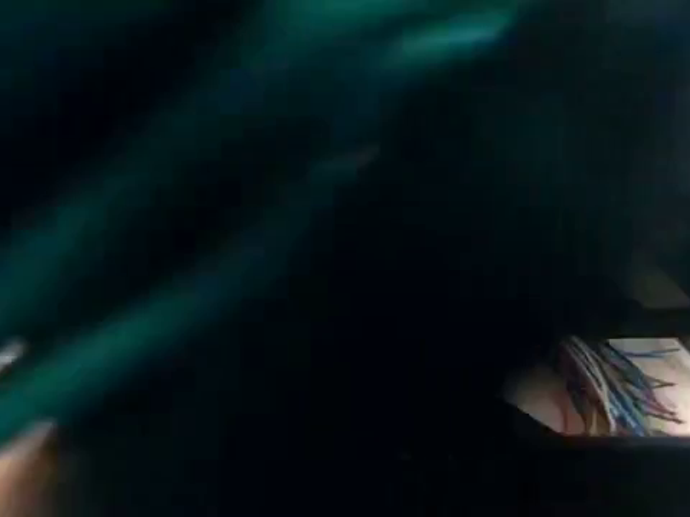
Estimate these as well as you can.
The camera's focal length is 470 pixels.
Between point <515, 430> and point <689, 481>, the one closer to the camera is point <689, 481>.
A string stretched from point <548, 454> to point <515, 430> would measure 0.024 meters.
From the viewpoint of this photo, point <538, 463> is 0.041 meters away.
